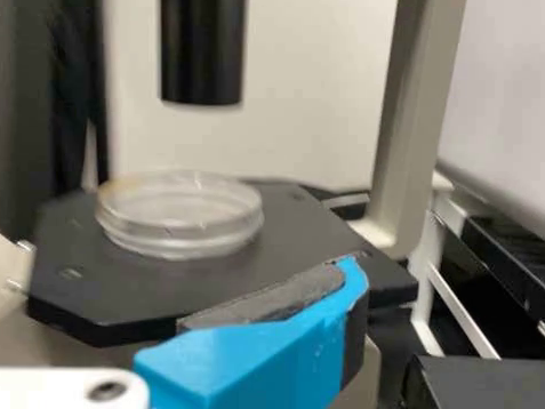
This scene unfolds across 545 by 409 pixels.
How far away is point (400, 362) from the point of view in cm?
47.7

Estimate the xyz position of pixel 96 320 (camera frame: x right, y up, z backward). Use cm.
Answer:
(-7.1, -4.7, -21.1)

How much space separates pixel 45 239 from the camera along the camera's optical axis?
0.905ft

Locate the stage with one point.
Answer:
(296, 237)

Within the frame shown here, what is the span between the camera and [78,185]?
1017mm

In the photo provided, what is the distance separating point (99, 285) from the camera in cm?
23.8

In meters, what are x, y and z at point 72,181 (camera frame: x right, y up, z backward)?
(-0.390, 0.046, -1.013)

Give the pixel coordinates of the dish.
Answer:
(178, 219)

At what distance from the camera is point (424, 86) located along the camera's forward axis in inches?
12.12

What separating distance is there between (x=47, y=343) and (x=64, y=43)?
81.7cm

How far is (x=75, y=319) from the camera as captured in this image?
21.6 centimetres

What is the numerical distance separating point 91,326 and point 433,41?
0.781 ft

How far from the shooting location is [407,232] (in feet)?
1.115

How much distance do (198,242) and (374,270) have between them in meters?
0.096

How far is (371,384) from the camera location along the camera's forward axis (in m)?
0.325

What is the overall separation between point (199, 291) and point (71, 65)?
0.827 metres
